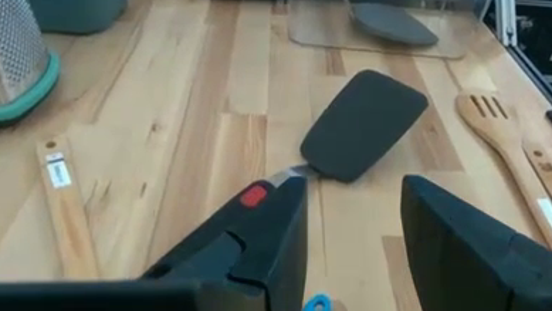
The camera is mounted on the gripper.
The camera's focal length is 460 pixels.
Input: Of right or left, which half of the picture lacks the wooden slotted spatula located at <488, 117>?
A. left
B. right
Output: A.
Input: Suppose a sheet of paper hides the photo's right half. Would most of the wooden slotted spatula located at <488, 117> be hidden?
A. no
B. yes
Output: B.
